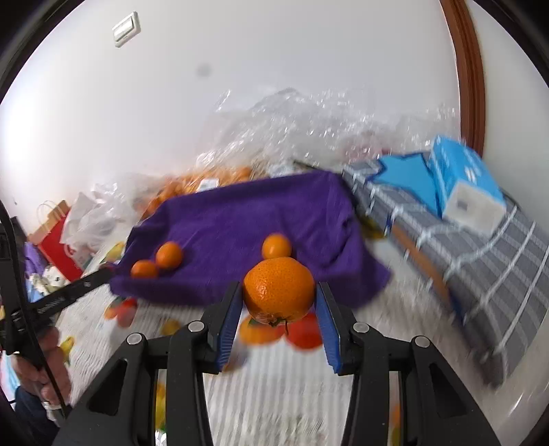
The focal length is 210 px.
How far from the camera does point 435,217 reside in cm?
19.0

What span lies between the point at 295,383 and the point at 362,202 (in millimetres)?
231

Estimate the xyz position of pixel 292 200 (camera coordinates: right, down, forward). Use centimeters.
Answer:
(2.3, -5.3, 33.2)

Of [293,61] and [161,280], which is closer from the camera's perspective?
[161,280]

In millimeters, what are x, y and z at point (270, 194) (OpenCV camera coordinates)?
(-13, -65, 347)

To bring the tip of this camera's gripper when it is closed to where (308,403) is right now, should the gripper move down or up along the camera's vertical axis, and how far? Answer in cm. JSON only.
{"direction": "down", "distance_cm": 9.6}

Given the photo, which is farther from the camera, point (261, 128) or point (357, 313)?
point (261, 128)

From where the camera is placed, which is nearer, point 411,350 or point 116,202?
point 411,350

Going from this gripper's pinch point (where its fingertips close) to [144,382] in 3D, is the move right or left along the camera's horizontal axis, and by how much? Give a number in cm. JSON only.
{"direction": "left", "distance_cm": 4.4}

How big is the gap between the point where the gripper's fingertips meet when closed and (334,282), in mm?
63

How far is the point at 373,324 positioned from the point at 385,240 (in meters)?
0.111

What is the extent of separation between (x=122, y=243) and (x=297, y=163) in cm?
40.3

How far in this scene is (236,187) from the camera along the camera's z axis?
0.356 metres

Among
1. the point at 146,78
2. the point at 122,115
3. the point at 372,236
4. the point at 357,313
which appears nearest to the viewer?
the point at 357,313

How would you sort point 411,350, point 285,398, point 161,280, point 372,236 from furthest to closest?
point 372,236 → point 161,280 → point 285,398 → point 411,350

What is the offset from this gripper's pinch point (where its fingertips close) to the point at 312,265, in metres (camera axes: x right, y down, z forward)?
(0.034, -0.003, 0.089)

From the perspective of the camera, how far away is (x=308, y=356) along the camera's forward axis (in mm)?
157

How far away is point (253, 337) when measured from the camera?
0.596ft

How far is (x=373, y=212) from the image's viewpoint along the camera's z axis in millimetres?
245

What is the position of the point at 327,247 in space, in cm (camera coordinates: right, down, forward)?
(5.4, 1.6, 23.1)

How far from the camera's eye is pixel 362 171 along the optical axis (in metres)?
0.262

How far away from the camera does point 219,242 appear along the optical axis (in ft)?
0.966

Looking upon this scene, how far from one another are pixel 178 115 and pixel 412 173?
51.0cm

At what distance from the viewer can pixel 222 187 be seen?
36.1 cm

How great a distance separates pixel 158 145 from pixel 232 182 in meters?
0.281

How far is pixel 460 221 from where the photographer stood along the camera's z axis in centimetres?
18.3

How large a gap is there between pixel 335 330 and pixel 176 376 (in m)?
0.058
